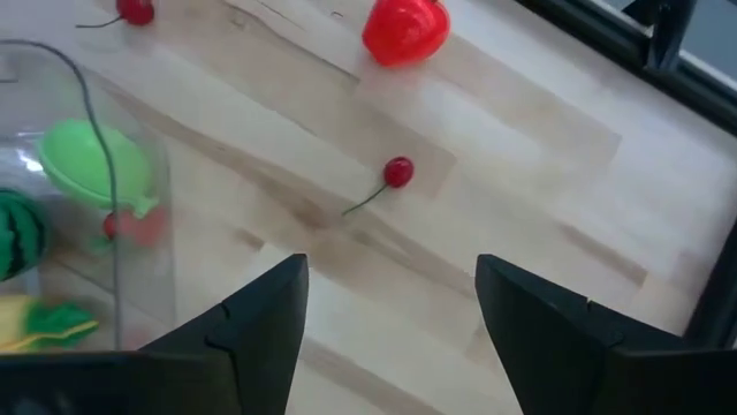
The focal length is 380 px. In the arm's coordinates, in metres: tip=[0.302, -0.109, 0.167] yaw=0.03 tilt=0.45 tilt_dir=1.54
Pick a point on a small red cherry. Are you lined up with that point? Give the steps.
Small red cherry: pixel (400, 167)
Spot straight below the gripper: (374, 249)
Offset right in the picture: about 0.018 m
Offset up in the picture: about 0.060 m
Picture right, in the arm's axes = (cos(yaw), sin(yaw)) = (cos(0.03), sin(0.03)) = (1.000, 0.030)
Picture up, in the arm's axes = (-sin(yaw), cos(yaw)) = (-0.030, 1.000)
Move = offset right * picture right + offset up * picture up = 0.018 * (1.000, 0.030) + 0.060 * (-0.030, 1.000) = (0.016, 0.061) m
Target = tip + move = (0.302, -0.109) + (0.016, 0.061) = (0.318, -0.048) m
Length of the move = sqrt(0.016^2 + 0.061^2) = 0.063 m
Lined up (within 0.02 m)? 0.063 >= 0.02, so no
